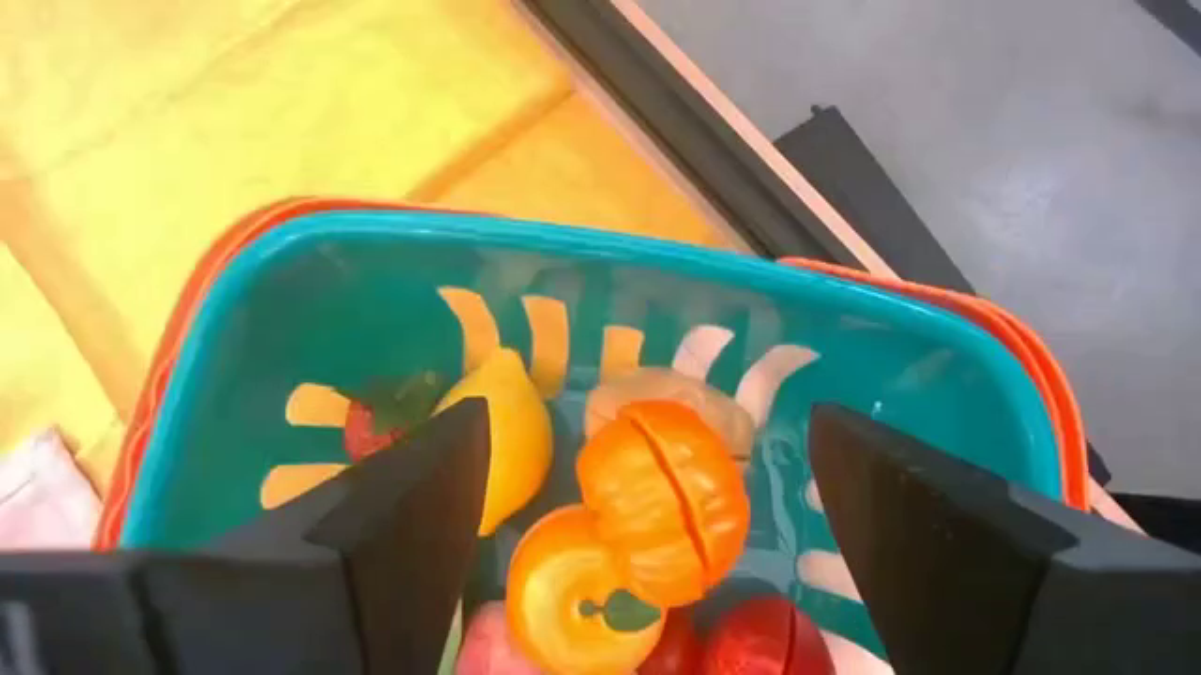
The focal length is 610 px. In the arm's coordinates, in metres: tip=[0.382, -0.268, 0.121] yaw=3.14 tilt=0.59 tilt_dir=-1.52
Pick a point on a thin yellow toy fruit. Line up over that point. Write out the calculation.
Thin yellow toy fruit: at (498, 381)
Going straight down, the gripper lands at: (645, 450)
Offset right in the image ~ -0.047 m
Offset up in the image ~ 0.024 m
Image right, in the arm's axes = (cos(yaw), sin(yaw)) = (cos(3.14), sin(3.14)) = (-1.000, 0.002)
Image up, in the arm's axes = (-sin(yaw), cos(yaw)) = (-0.002, -1.000)
Move = offset right * image right + offset up * image up = -0.047 * (-1.000, 0.002) + 0.024 * (-0.002, -1.000) = (0.047, -0.024) m
New position = tip + move = (0.382, -0.268) + (0.047, -0.024) = (0.429, -0.292) m
Length of the move = sqrt(0.047**2 + (-0.024)**2) = 0.053 m
Lined up already (within 0.02 m)? 0.053 >= 0.02, so no
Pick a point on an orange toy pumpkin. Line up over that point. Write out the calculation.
Orange toy pumpkin: at (657, 469)
Going straight down, the gripper lands at: (645, 450)
Offset right in the image ~ 0.003 m
Offset up in the image ~ -0.005 m
Image right, in the arm's axes = (cos(yaw), sin(yaw)) = (cos(3.14), sin(3.14)) = (-1.000, 0.002)
Image up, in the arm's axes = (-sin(yaw), cos(yaw)) = (-0.002, -1.000)
Move = offset right * image right + offset up * image up = 0.003 * (-1.000, 0.002) + (-0.005) * (-0.002, -1.000) = (-0.003, 0.005) m
New position = tip + move = (0.382, -0.268) + (-0.003, 0.005) = (0.379, -0.263) m
Length of the move = sqrt((-0.003)**2 + 0.005**2) = 0.006 m
Lined up already (within 0.02 m)? 0.006 < 0.02, so yes
